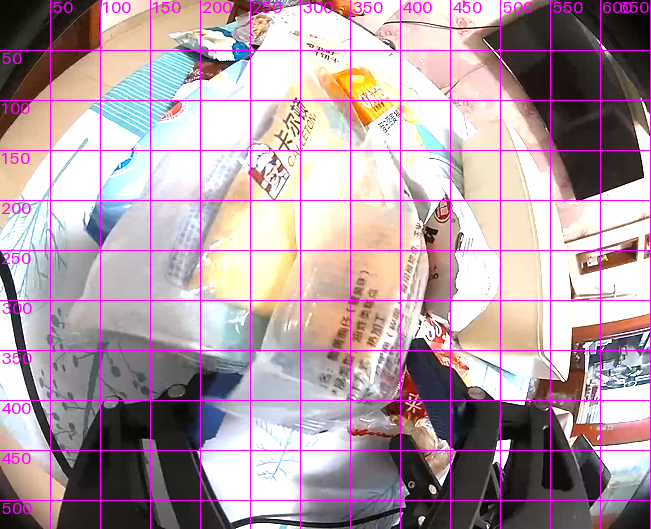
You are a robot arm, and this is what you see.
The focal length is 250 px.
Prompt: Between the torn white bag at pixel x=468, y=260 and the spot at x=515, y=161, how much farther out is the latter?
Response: 5.8 cm

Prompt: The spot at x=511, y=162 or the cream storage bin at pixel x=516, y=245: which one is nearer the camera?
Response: The cream storage bin at pixel x=516, y=245

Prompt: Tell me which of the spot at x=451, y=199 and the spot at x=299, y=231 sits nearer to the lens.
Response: The spot at x=299, y=231

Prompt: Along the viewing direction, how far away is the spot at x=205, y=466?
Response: 9.9 cm

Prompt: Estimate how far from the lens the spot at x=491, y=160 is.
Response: 22.9 cm

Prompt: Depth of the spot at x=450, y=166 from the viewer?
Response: 27.1 cm

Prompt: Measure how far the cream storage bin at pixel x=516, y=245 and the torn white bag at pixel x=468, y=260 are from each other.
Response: 9.2 cm

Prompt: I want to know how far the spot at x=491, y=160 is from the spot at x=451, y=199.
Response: 17.0 cm

